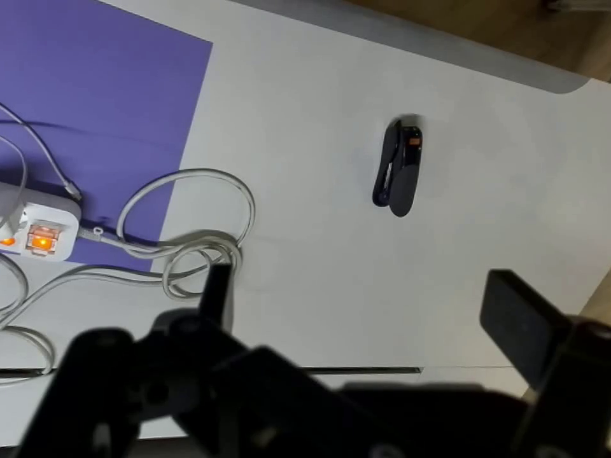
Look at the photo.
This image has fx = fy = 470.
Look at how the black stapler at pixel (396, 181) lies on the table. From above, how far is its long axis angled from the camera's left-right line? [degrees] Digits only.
82
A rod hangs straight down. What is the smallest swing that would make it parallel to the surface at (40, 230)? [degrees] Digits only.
84
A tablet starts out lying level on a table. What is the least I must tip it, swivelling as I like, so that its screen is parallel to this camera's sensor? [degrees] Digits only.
37
